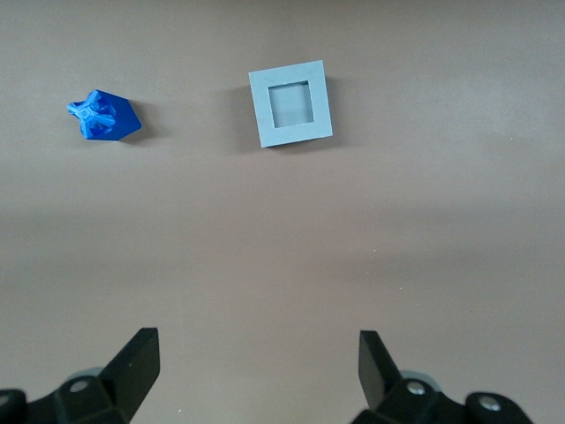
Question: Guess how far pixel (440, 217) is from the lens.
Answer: 52.3 centimetres.

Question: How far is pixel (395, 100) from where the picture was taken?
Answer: 48.9 centimetres.

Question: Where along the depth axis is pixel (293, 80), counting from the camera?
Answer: 40.7 centimetres.

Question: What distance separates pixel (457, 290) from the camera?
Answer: 54.7 centimetres.

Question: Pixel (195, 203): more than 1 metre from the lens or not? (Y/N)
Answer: N.

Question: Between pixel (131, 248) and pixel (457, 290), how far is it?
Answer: 52.1 centimetres.

